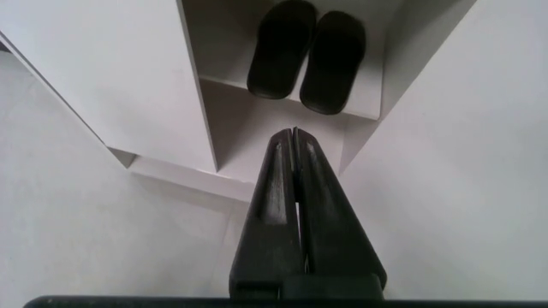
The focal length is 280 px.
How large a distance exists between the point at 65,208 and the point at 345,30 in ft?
2.506

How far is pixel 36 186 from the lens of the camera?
28.70 inches

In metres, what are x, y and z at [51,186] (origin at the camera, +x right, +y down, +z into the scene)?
(-0.574, 0.091, 0.729)

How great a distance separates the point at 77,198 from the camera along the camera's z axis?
2.344ft

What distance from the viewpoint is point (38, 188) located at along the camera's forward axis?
2.378 feet

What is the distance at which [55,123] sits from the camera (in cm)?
82.1

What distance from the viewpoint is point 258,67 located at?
460 millimetres

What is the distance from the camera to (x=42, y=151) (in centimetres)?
78.0

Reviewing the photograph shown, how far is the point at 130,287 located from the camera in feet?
2.150

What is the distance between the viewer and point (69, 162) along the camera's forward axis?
2.505ft

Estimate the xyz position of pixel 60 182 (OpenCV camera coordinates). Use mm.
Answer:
(-556, 81, 735)

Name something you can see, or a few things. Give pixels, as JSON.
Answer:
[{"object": "open door", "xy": [462, 171]}]

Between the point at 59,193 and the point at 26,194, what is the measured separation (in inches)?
3.25

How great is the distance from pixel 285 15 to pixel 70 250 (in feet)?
2.316

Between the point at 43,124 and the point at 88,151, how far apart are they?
179 millimetres
